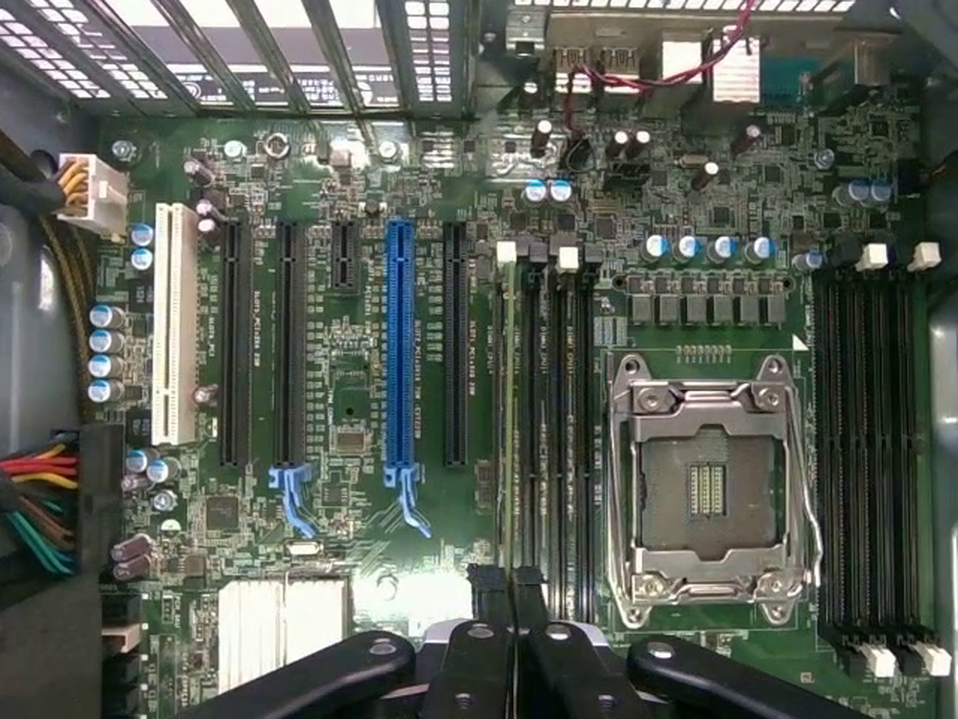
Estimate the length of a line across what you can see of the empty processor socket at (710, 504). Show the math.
Real span ~ 8.2 cm
Opposite edges: (708, 379), (712, 599)
Span in the image = sqrt((712 - 708)**2 + (599 - 379)**2) = 220 px
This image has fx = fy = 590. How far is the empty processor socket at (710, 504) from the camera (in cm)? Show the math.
Distance from the camera = focal length * real span / span in the image = 590 * 8.2 / 220 = 22.0 cm
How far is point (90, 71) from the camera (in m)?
0.192
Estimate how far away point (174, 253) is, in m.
0.207
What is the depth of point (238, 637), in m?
0.207
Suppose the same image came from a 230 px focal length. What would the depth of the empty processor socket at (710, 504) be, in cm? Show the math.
Distance from the camera = focal length * real span / span in the image = 230 * 8.2 / 220 = 8.6 cm
